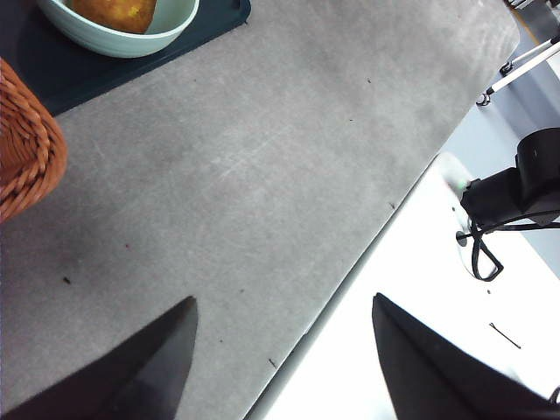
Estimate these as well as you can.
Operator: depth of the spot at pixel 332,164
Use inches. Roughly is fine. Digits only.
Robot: 16
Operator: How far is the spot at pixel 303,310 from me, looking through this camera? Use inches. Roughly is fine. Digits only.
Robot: 13
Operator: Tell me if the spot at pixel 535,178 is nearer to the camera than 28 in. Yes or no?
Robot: Yes.
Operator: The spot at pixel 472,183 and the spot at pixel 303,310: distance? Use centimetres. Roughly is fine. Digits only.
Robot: 31
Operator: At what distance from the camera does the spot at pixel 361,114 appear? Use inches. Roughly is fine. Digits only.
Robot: 18
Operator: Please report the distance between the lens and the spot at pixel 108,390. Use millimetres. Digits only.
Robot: 73
